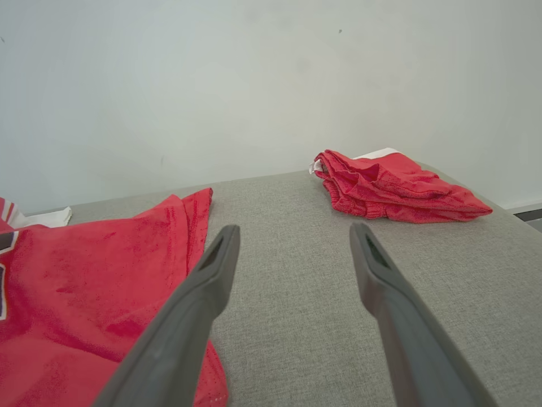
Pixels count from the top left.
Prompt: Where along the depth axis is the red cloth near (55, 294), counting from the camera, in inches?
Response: 8.2 in

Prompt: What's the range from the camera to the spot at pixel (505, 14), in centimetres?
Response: 50.6 cm

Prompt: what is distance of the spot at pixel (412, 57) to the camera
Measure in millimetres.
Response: 534 mm

